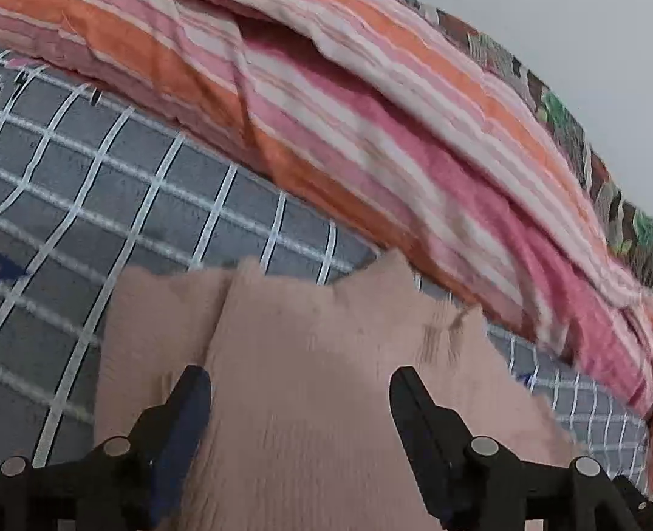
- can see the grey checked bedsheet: Yes
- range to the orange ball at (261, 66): Not in view
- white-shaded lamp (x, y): No white-shaded lamp in view
